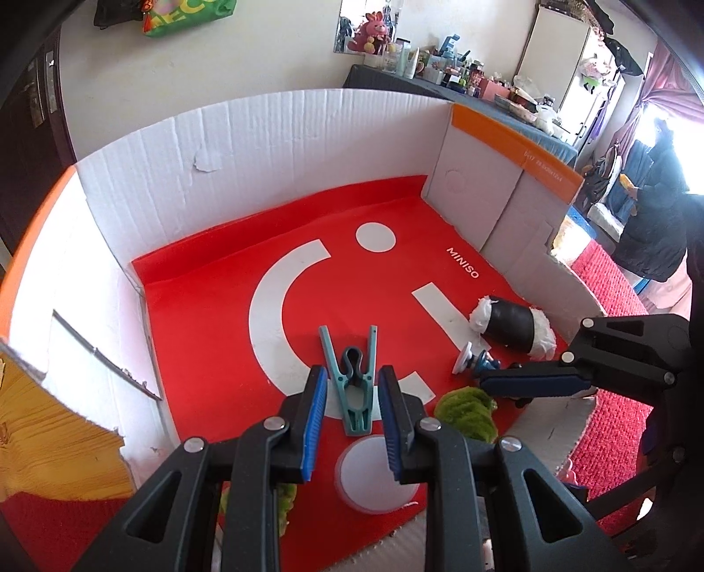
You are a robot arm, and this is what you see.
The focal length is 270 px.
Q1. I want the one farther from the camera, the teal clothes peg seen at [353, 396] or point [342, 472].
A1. teal clothes peg seen at [353, 396]

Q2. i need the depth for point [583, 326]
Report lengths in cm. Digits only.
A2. 10.7

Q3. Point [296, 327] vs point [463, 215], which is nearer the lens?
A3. point [296, 327]

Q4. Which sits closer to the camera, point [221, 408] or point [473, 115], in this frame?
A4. point [221, 408]

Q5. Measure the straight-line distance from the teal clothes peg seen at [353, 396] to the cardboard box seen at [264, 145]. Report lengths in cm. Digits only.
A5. 15.4

